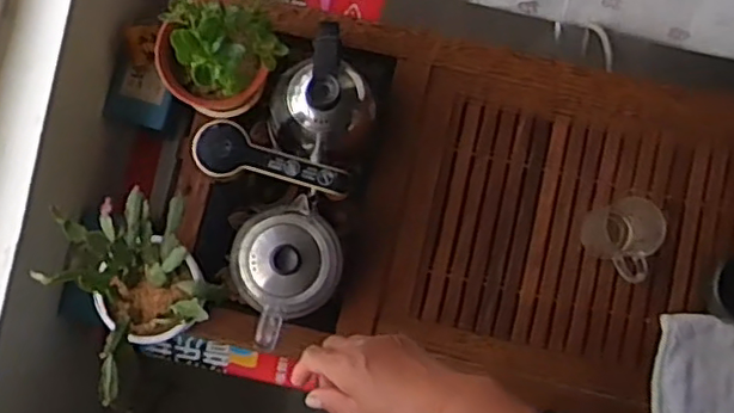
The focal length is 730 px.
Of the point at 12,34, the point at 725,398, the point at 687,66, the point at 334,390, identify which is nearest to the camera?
the point at 334,390

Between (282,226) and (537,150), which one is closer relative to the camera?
(282,226)

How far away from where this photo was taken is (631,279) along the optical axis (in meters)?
0.921

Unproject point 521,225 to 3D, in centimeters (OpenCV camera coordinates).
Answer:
(20.0, 2.4, 96.6)

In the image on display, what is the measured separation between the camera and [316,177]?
29.45 inches

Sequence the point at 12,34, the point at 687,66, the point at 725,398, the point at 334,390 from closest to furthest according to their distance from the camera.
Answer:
the point at 334,390
the point at 12,34
the point at 725,398
the point at 687,66

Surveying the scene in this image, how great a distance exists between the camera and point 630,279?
3.027 feet

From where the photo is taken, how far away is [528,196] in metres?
0.970

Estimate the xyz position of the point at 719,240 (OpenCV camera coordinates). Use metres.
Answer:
(0.450, 0.044, 0.971)

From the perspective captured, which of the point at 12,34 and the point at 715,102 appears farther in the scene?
the point at 715,102

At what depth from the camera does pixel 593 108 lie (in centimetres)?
98.0

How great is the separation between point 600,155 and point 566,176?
0.053 m

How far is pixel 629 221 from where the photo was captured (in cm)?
92.6

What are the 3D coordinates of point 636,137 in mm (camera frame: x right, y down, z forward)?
(353, -90, 986)

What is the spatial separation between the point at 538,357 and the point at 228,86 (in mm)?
509

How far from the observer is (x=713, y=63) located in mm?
1082

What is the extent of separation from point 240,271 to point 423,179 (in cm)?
29.4

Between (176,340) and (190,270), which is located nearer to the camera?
(190,270)

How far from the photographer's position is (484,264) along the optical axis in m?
0.955

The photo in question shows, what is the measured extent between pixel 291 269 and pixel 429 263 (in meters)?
0.264

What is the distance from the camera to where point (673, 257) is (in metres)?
0.961

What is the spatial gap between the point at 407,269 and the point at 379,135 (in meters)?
0.177

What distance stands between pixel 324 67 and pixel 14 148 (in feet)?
1.149
